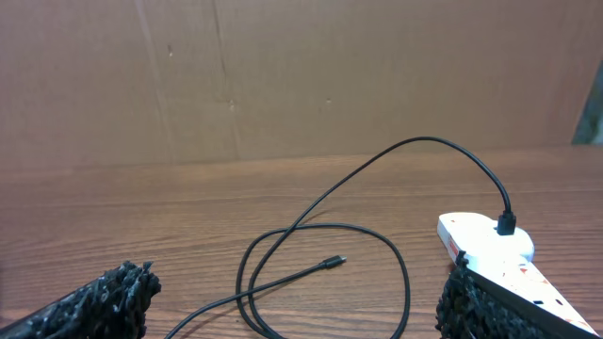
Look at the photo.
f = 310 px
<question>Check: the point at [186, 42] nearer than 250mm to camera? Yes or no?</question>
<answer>No.</answer>
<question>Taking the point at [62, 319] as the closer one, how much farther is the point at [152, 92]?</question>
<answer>545mm.</answer>
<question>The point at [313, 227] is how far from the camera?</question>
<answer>420mm.</answer>
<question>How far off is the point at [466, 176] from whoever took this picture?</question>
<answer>514mm.</answer>
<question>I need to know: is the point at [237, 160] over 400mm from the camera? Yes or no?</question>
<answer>Yes.</answer>
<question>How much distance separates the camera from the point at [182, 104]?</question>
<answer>614mm.</answer>
